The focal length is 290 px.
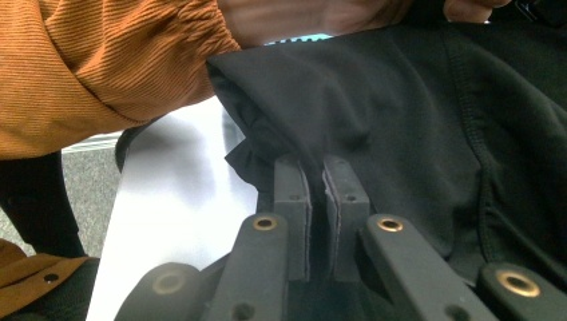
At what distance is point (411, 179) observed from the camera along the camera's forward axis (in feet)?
0.509

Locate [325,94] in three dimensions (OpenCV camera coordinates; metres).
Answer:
(0.020, -0.031, 0.139)

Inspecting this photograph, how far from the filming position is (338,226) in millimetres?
78

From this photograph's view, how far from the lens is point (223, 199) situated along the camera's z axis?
245 millimetres

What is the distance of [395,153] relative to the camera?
15.8cm

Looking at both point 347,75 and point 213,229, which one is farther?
point 213,229

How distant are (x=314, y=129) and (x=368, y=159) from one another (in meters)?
0.042

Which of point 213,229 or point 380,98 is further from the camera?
point 213,229

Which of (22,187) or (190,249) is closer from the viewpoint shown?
(190,249)

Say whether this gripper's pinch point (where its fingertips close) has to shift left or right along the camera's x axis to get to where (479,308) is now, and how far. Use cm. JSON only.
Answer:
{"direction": "right", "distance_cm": 2.3}

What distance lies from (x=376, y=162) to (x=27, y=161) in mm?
347

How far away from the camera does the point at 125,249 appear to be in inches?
8.35

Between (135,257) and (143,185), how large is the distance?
67 mm

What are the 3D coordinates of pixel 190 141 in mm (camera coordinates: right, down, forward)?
(-92, -19, 290)

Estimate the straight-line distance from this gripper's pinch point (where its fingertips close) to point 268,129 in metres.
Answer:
0.026

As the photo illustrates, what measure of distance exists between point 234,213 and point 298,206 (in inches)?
6.57

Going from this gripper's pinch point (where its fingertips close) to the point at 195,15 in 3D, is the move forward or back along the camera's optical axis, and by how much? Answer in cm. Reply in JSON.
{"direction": "forward", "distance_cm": 5.9}

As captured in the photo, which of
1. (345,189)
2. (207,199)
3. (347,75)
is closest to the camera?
(345,189)

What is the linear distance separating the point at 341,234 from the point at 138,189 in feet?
0.723

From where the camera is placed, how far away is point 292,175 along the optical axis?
92mm

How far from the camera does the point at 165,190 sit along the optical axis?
0.248m

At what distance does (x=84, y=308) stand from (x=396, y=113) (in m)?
0.378

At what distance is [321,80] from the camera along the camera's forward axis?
14.1 centimetres

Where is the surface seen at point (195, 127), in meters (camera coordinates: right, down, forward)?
(-0.091, -0.034, 0.304)

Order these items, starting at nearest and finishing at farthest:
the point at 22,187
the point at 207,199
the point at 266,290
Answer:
the point at 266,290
the point at 207,199
the point at 22,187

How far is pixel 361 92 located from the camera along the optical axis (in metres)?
0.159

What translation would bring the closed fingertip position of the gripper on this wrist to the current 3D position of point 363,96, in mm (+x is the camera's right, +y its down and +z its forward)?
(35, -41, 46)
